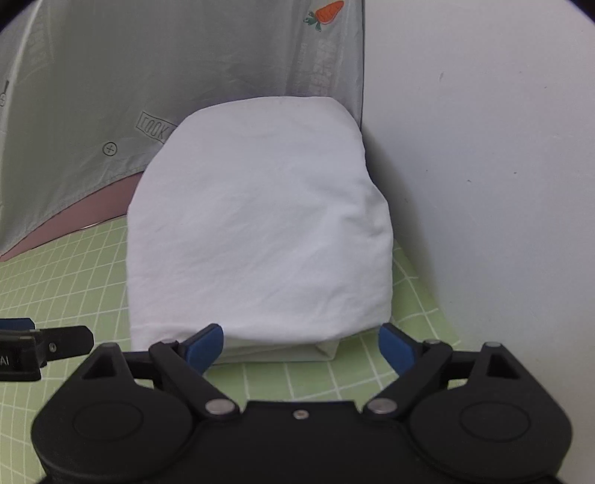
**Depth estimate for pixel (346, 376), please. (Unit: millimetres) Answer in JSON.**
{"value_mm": 214}

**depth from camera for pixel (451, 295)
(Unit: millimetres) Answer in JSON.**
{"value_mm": 235}

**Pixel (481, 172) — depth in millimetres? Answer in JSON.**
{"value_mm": 168}

